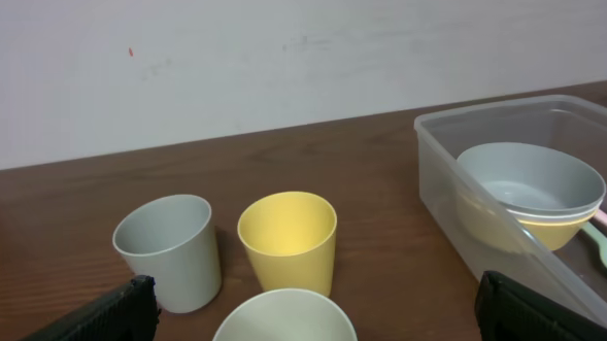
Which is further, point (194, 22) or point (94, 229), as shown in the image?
point (194, 22)

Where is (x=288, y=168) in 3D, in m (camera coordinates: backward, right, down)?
(-0.485, -0.022, -0.003)

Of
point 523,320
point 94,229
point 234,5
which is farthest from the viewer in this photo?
point 234,5

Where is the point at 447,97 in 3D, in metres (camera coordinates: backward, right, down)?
(-0.598, 0.260, -0.132)

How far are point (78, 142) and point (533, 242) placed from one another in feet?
2.134

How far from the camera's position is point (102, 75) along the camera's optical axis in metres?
0.523

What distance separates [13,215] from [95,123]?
0.180m

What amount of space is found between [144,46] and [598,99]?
74.4 centimetres

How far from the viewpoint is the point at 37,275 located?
0.354 meters

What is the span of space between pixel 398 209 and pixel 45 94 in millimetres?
560

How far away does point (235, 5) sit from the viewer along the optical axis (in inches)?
19.34

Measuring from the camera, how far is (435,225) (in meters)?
0.355

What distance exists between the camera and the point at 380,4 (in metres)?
0.509

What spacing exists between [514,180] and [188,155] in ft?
1.522

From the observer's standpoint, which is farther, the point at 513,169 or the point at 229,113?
the point at 229,113

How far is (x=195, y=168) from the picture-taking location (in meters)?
0.513

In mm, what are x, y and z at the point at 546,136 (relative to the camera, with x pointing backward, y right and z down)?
(-363, 270, -38)

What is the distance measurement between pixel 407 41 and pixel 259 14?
24.0cm

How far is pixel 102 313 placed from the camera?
0.241 ft

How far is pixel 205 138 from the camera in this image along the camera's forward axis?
23.40 inches

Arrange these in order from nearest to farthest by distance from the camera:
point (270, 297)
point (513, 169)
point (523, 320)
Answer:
1. point (523, 320)
2. point (270, 297)
3. point (513, 169)

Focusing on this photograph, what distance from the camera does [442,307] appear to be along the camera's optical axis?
0.891ft

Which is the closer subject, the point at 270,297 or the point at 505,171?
the point at 270,297
